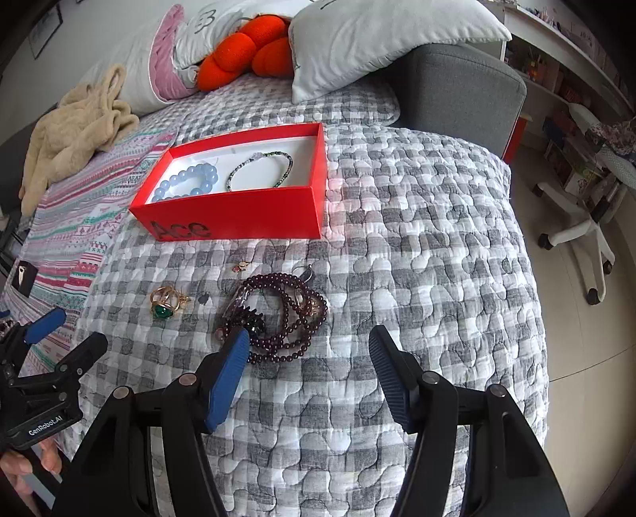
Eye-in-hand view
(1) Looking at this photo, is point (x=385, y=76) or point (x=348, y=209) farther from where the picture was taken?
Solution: point (x=385, y=76)
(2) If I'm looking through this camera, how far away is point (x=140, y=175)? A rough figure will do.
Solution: 39 cm
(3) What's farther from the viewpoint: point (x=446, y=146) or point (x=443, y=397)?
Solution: point (x=446, y=146)
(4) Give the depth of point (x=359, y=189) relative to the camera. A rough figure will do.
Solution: 22 cm
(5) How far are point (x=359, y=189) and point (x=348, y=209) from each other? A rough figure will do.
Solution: 3 cm
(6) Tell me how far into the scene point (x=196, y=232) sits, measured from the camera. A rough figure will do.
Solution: 21 cm
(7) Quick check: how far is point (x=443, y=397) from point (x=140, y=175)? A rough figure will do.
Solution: 57 cm
